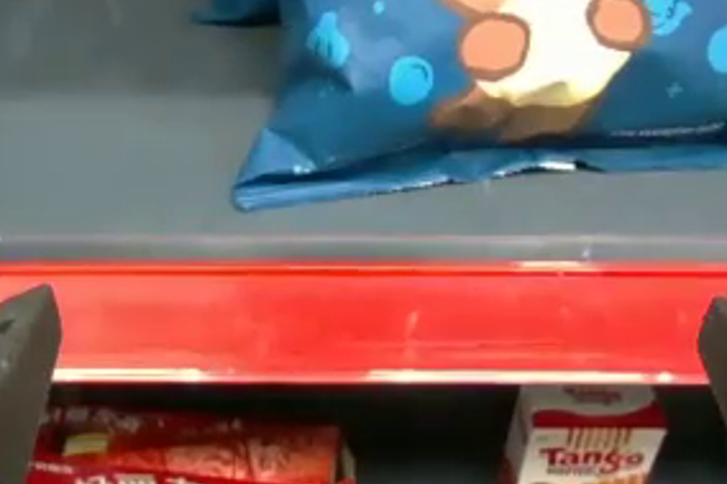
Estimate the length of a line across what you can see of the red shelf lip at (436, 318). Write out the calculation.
Real span ≈ 4.0 cm
Opposite edges: (436, 263), (436, 381)
Span in the image = 381 − 263 = 118 px
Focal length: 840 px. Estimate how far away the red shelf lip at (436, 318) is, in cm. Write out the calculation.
Distance = focal length × real span / span in the image = 840 × 4.0 / 118 = 28.5 cm
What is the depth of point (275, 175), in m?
0.303
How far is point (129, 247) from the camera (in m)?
0.284
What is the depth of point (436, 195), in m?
0.302
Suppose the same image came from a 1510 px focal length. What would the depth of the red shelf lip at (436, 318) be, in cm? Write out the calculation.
Distance = focal length × real span / span in the image = 1510 × 4.0 / 118 = 51.2 cm
